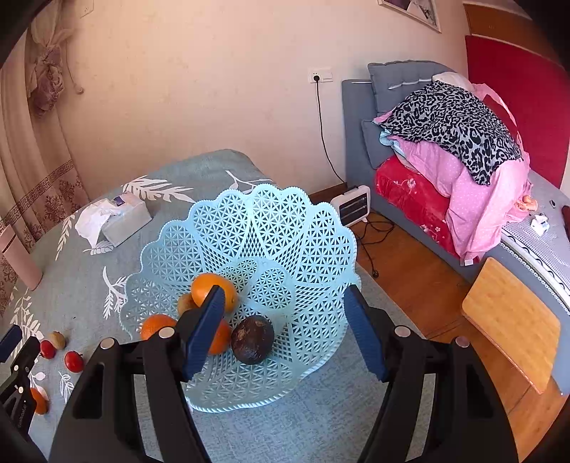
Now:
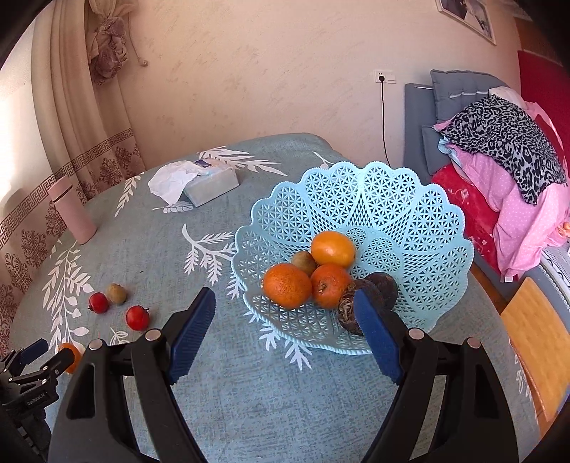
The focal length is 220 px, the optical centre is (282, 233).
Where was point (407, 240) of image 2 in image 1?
[300, 270]
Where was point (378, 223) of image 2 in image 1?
[270, 252]
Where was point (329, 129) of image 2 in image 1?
[264, 136]
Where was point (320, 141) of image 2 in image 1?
[237, 156]
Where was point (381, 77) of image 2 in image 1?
[316, 77]
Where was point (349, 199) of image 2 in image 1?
[240, 229]
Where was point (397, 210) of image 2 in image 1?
[290, 236]
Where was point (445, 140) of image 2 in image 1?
[387, 132]
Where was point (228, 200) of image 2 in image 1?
[140, 237]
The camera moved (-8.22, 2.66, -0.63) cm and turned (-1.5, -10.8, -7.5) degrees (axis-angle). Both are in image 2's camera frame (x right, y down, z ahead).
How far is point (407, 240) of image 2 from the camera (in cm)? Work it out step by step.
Match in image 1: (300, 270)
Lens distortion: too large to triangulate
Depth by eye ≈ 20.8 cm
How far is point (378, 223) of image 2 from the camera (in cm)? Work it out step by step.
Match in image 1: (270, 252)
Lens distortion: too large to triangulate
Depth by eye ≈ 24.0 cm
